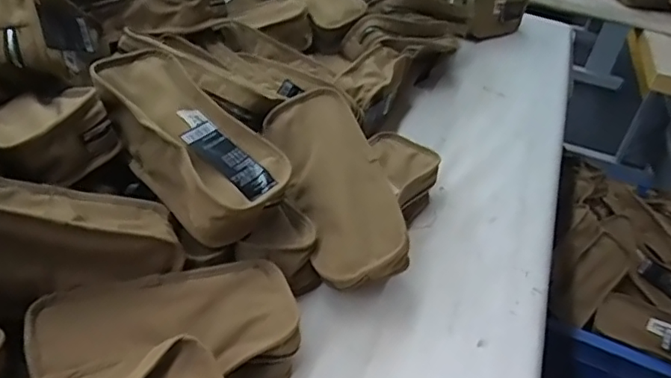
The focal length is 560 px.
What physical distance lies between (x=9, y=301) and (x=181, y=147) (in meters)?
0.16

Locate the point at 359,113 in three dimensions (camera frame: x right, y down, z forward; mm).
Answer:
(28, -90, 672)

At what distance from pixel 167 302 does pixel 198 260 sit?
0.169 ft

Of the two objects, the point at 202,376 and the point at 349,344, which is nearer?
the point at 202,376

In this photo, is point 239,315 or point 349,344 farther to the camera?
point 349,344

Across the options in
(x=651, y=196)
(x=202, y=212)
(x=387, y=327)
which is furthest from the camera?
(x=651, y=196)

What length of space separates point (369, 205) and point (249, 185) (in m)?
0.10

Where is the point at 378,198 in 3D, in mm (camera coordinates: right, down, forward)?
(37, 8, 484)

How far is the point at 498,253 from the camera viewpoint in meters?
0.58

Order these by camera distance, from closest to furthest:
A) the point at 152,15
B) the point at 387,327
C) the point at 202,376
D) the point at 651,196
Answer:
1. the point at 202,376
2. the point at 387,327
3. the point at 152,15
4. the point at 651,196

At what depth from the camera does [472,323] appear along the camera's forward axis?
0.51 meters

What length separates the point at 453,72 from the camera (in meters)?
0.99

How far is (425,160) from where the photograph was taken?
0.64m

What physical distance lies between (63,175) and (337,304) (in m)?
0.25

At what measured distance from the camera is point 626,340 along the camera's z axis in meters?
0.90

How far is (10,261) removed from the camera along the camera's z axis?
38.3 cm

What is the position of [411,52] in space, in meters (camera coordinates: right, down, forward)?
(0.119, -0.214, 0.884)

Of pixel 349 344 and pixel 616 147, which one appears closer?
pixel 349 344

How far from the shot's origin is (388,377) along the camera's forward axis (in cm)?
44.7

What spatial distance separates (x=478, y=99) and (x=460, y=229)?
372mm

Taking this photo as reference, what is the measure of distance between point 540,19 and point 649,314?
2.371ft

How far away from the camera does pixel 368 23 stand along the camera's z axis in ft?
2.71

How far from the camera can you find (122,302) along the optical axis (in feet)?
1.37
